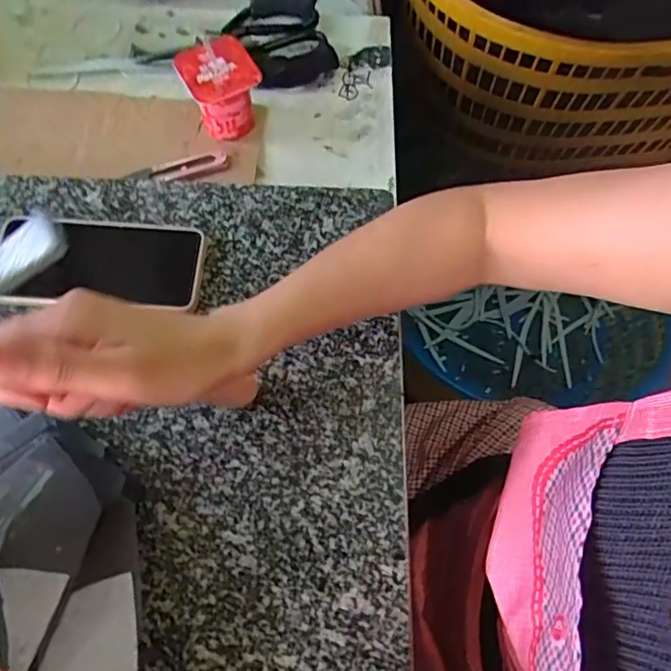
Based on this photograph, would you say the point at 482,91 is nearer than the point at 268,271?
No

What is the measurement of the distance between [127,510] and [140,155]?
1.105 ft

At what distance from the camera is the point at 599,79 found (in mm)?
634

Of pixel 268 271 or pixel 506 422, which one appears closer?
pixel 268 271

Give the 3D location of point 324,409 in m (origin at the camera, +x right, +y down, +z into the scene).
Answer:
(-0.008, 0.056, 0.422)

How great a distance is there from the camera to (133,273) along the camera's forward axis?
0.484 meters

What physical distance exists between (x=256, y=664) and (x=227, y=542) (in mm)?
77

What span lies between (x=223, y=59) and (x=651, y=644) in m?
0.515

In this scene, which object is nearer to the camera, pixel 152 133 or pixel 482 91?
pixel 152 133

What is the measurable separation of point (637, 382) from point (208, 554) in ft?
3.121

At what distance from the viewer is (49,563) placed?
1.025 ft

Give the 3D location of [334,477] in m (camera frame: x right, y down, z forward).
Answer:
(-0.001, 0.102, 0.403)

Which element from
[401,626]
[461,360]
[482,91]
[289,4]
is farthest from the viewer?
[461,360]

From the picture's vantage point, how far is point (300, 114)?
1.831 ft

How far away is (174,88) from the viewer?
1.833ft

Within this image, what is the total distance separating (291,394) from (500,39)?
47.4 centimetres

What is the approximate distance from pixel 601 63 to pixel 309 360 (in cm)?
47.0

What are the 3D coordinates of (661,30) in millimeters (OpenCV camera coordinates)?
(390, -365, 672)

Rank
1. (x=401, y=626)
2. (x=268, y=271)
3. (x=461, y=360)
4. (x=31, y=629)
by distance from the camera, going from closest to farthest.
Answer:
1. (x=31, y=629)
2. (x=401, y=626)
3. (x=268, y=271)
4. (x=461, y=360)

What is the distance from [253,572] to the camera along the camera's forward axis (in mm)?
376

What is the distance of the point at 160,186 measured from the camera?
50.1 centimetres

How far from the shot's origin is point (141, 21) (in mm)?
607

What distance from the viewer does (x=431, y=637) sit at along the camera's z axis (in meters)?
0.498
